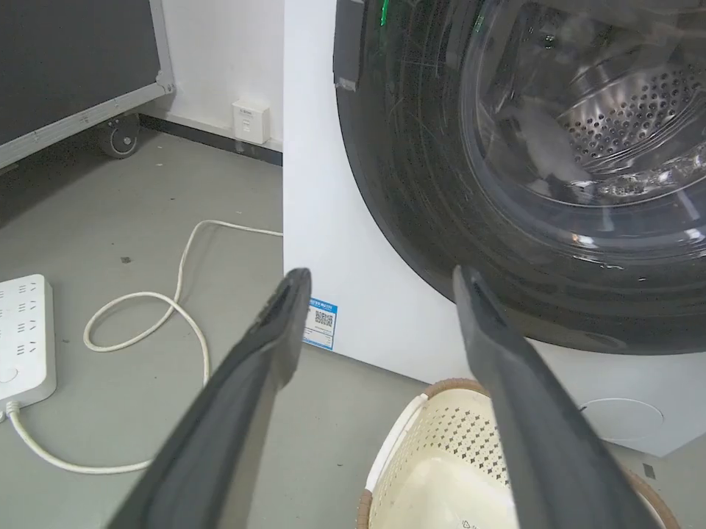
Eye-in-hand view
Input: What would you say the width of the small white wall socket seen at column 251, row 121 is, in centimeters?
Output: ~10.9 centimeters
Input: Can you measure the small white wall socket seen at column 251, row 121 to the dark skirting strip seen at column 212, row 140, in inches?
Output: ~7.5 inches
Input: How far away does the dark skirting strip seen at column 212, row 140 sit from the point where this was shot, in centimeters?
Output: ~108.1 centimeters
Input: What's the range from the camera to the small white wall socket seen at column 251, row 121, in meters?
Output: ~0.975 meters
